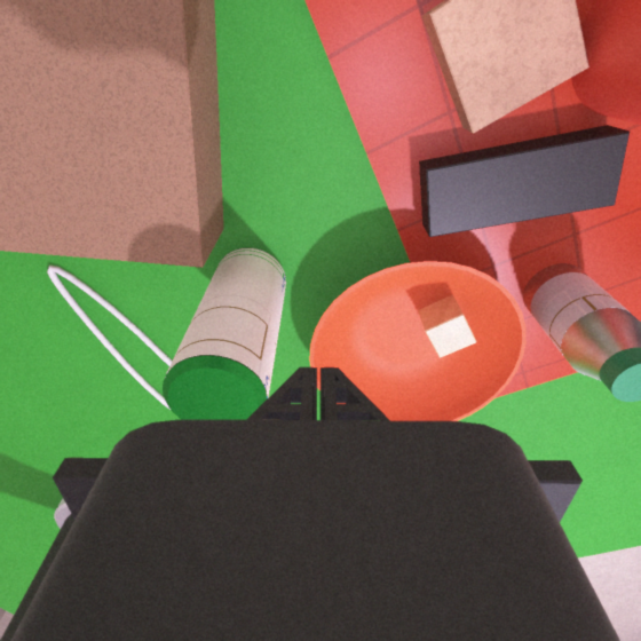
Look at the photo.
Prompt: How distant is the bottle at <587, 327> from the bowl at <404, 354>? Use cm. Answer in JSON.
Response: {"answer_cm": 13.7}

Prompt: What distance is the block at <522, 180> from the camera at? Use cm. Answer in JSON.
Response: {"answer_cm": 25.1}

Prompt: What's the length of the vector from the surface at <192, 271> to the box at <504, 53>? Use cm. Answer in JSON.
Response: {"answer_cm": 24.1}

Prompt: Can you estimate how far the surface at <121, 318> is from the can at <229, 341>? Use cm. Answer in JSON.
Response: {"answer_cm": 17.3}

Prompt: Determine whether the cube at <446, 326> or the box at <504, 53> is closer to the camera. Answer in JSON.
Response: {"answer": "box"}

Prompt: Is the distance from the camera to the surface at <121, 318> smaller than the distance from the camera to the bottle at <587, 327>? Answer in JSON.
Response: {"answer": false}

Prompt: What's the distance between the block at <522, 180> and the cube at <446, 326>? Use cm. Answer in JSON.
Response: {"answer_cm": 10.6}

